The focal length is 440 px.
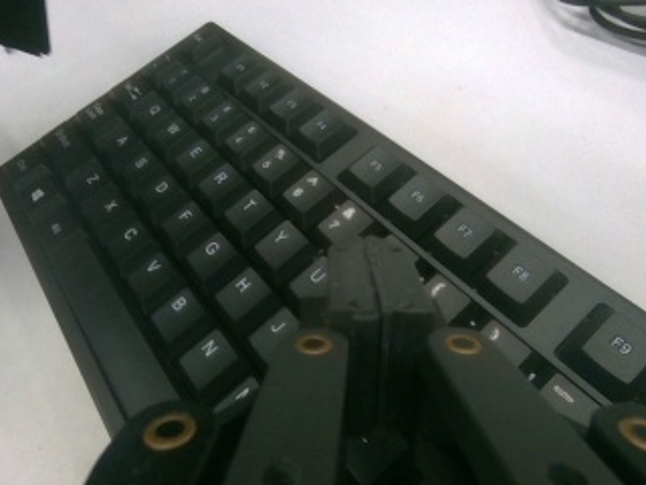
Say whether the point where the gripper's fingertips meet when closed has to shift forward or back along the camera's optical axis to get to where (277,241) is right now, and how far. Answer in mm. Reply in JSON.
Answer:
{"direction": "forward", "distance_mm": 28}

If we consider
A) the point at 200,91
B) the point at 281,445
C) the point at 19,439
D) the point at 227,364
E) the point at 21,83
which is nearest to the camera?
the point at 281,445

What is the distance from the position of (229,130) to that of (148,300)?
7.3cm

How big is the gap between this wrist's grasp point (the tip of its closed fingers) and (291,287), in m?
0.027

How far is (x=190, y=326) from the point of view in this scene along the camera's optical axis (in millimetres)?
132

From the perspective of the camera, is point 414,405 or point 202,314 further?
point 202,314

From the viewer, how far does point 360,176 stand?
5.73 inches

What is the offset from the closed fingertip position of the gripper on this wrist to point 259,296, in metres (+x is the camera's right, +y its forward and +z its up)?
(-0.028, 0.020, -0.010)

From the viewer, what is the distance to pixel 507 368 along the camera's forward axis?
6.2 centimetres

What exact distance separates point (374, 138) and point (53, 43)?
0.795 ft

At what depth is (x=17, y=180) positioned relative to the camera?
187 millimetres

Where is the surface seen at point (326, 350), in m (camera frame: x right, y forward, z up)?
(0.000, 0.067, -0.016)

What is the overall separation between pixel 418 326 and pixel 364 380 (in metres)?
0.014

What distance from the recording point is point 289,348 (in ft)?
0.220

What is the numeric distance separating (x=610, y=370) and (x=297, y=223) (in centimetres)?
9.5

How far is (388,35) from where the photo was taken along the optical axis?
0.219 meters

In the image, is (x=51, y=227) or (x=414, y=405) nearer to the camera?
(x=414, y=405)

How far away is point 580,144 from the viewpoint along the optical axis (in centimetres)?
16.4

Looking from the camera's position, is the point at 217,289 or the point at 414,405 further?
the point at 217,289

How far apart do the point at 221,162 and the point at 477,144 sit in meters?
0.100

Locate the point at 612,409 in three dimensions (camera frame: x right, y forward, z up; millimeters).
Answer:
(38, 56, -22)

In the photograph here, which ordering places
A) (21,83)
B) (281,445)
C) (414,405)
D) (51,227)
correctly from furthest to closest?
(21,83), (51,227), (414,405), (281,445)

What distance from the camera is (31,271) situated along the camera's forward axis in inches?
7.16

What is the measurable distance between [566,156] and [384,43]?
0.105 metres

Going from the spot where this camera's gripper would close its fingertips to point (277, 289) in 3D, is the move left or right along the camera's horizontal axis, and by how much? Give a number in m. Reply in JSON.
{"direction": "left", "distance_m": 0.023}

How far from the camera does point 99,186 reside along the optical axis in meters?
0.173

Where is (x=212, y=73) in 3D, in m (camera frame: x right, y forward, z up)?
(-0.050, 0.200, 0.077)
